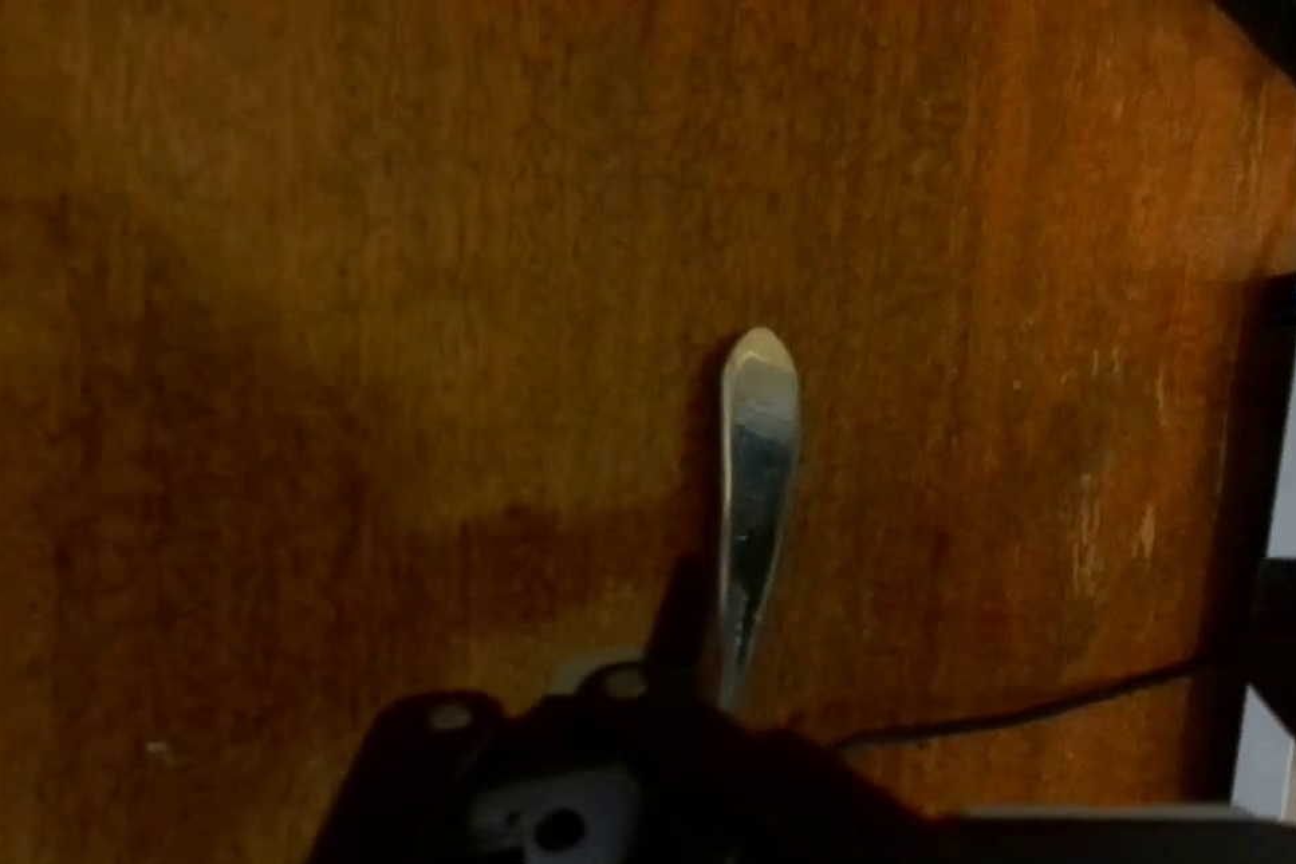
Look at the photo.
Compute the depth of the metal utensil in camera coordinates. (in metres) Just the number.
0.208
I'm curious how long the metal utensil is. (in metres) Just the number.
0.069
